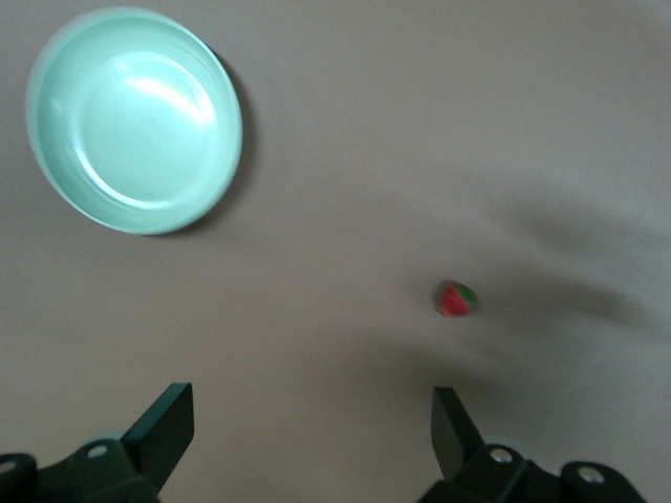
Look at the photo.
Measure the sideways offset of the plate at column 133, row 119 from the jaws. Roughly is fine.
Left by 7in
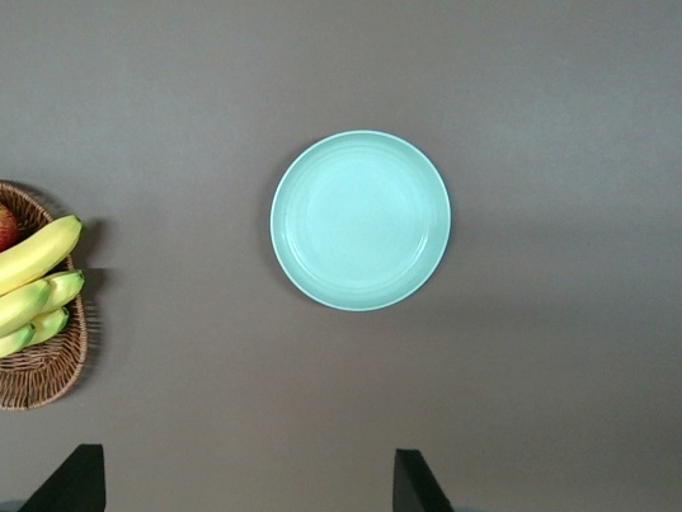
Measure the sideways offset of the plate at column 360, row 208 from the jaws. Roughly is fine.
Right by 4in
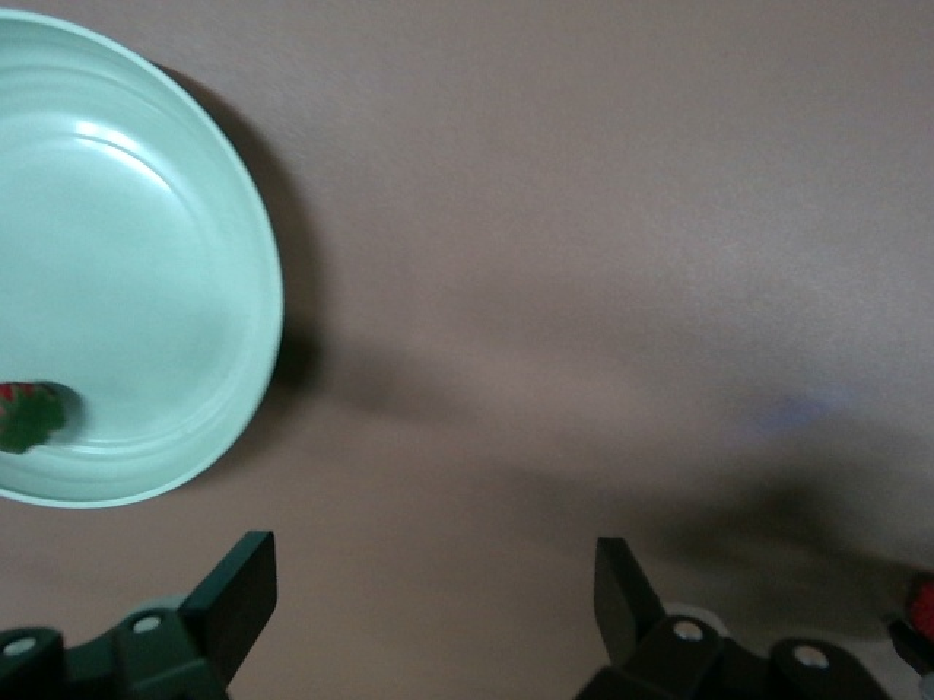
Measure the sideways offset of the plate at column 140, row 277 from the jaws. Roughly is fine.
Left by 5in
